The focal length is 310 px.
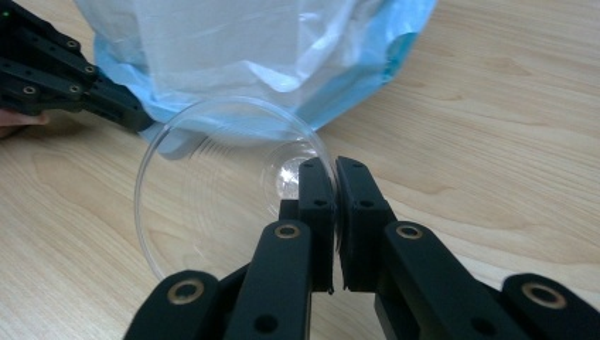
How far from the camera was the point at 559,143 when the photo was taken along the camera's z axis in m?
0.227

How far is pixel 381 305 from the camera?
75 millimetres

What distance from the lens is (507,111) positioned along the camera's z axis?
0.249 metres

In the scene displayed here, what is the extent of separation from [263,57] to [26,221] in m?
0.196

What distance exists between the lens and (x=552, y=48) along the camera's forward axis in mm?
297

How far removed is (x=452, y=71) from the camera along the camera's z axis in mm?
281

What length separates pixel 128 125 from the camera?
0.732 ft

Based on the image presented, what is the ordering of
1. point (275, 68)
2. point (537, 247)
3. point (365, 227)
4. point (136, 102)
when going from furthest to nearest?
1. point (136, 102)
2. point (537, 247)
3. point (275, 68)
4. point (365, 227)

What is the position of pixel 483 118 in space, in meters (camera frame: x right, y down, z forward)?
(0.147, -0.041, 0.244)

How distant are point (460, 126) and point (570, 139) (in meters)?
0.080

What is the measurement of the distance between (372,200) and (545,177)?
0.198m

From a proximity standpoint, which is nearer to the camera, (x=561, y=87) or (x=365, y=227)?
(x=365, y=227)

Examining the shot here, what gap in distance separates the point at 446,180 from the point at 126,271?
21.2 centimetres

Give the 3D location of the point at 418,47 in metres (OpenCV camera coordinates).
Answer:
(0.118, -0.121, 0.304)

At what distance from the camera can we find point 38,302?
17.1 centimetres

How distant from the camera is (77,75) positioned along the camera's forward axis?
0.205m

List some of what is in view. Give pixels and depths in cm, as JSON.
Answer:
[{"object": "table", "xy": [494, 128], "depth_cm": 23.8}]

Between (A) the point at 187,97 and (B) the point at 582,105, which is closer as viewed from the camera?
(A) the point at 187,97
